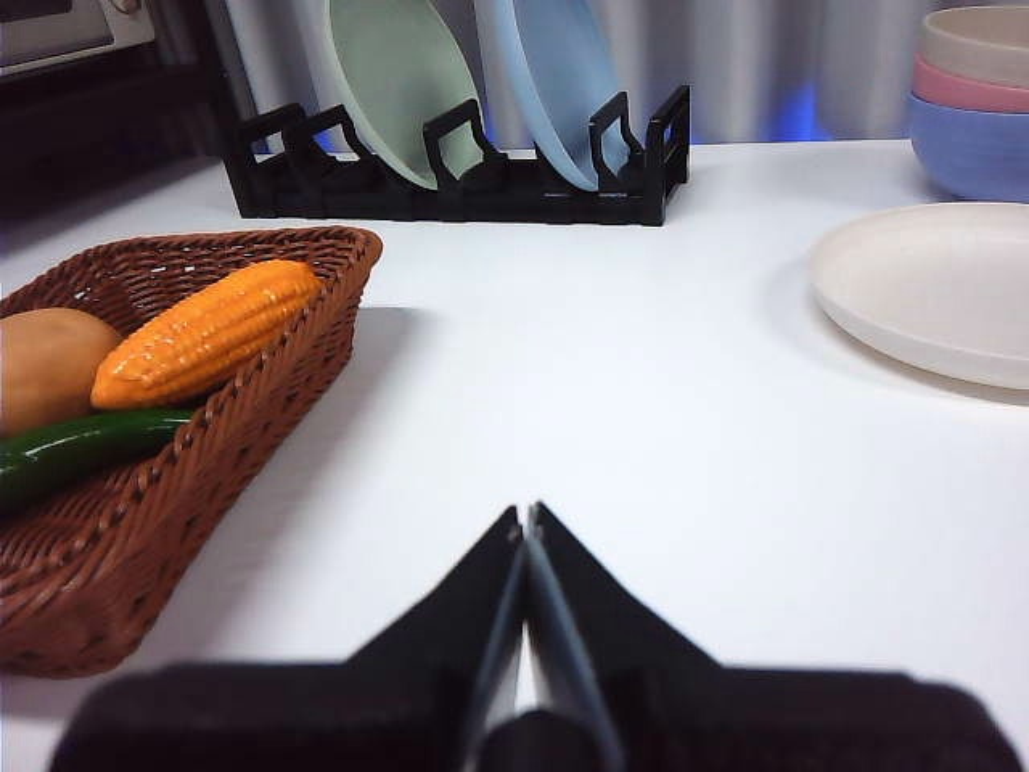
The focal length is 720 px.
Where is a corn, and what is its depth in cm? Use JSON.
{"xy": [206, 333], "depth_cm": 33.7}
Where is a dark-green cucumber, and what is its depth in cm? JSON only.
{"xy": [73, 452], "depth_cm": 30.0}
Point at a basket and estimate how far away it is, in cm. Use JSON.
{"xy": [243, 418], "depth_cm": 27.2}
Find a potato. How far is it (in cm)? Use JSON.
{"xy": [47, 367], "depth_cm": 30.8}
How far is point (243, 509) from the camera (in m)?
0.309
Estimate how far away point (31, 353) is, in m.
0.308
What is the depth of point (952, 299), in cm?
38.7
